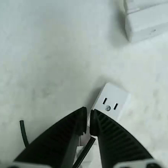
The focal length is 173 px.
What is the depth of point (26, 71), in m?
0.225
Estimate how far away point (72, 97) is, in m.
0.206
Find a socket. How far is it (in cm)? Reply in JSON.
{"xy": [110, 102], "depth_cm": 18.5}
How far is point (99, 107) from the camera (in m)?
0.185
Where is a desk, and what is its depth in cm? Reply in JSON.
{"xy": [30, 45], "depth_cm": 23.0}
